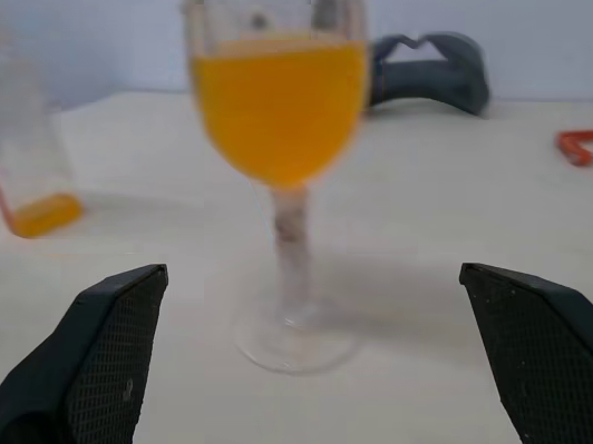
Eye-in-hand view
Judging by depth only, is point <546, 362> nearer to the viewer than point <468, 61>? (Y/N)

Y

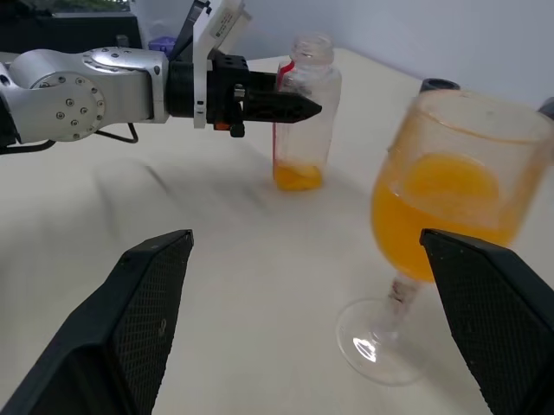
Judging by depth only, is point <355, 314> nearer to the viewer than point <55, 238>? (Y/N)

Y

